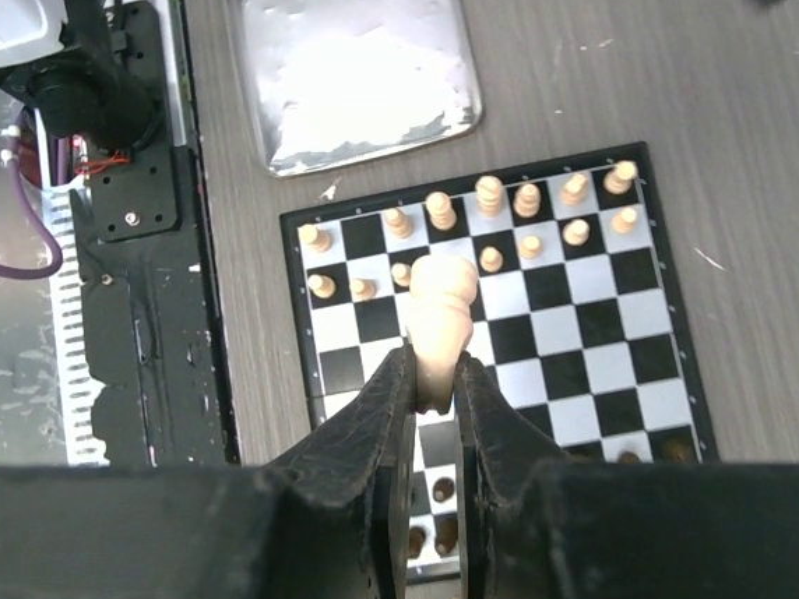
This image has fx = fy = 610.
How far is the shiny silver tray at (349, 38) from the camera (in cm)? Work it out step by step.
Actual span ~ 18.6 cm
Edge pixels: (239, 76), (463, 28)
Apparent span = sqrt((463 - 239)**2 + (76 - 28)**2) = 229 px
Distance from the camera = focal length * actual span / apparent span = 610 * 18.6 / 229 = 49.5 cm
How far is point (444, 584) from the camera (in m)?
0.434
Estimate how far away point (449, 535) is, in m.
0.420
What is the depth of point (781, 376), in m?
0.432
